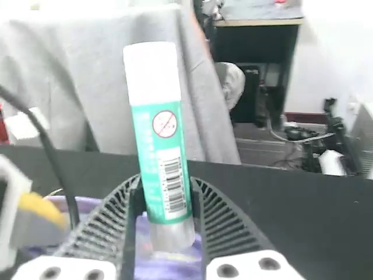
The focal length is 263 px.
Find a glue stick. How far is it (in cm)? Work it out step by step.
Pixel: (160, 146)
Opposite edges: (148, 42), (169, 251)
Size in the image = sqrt((169 - 148)**2 + (251 - 42)**2) = 210 px
Physical size ~ 9.3 cm
Distance from the camera = focal length * physical size / size in the image = 263 * 9.3 / 210 = 11.6 cm
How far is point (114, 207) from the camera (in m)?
0.10
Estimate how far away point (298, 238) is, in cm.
32.7
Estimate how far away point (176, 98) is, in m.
0.11
